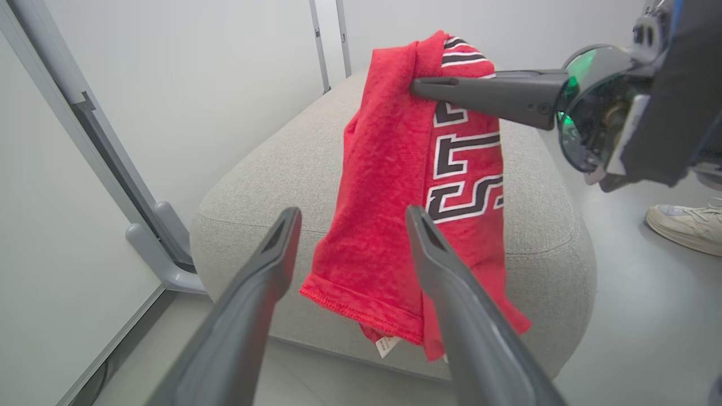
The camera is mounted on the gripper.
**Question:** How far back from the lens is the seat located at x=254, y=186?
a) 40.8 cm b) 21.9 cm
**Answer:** a

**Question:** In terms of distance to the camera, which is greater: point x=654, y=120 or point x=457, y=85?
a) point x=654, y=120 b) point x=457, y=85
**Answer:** b

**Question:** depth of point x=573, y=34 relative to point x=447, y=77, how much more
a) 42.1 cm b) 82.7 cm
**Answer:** b

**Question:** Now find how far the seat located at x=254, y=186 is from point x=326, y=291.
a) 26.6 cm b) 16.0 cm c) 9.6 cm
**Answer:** a

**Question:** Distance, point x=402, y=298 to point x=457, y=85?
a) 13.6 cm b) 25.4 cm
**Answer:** a

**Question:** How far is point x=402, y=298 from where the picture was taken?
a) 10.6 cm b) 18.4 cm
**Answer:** b

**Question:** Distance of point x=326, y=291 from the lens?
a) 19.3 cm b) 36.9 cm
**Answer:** a

